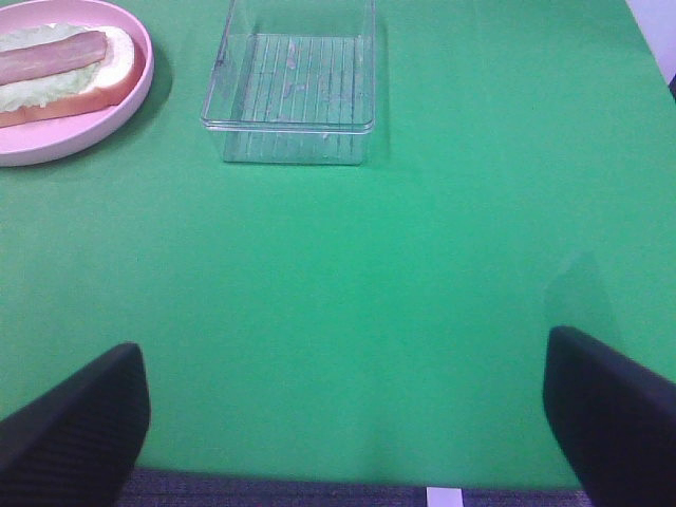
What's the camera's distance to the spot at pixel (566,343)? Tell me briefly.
10.9 cm.

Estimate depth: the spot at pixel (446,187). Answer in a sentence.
The depth is 41.8 cm.

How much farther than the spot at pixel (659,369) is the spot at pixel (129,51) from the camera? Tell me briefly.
13.4 cm, approximately.

